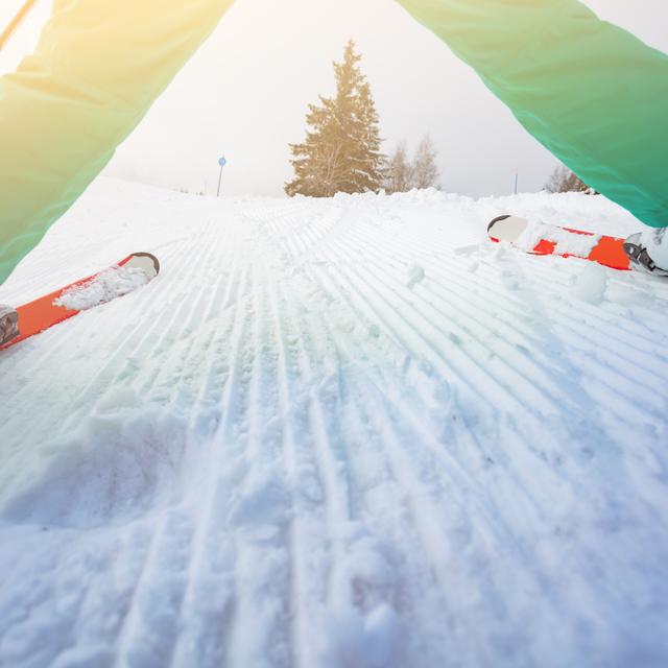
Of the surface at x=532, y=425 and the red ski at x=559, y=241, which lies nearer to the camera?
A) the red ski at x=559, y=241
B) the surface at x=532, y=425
B

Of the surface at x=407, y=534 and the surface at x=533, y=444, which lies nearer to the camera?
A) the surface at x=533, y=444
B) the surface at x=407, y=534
B

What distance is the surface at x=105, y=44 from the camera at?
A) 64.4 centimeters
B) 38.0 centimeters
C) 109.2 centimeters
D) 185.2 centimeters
A

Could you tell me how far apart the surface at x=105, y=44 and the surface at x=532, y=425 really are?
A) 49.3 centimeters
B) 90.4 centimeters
B

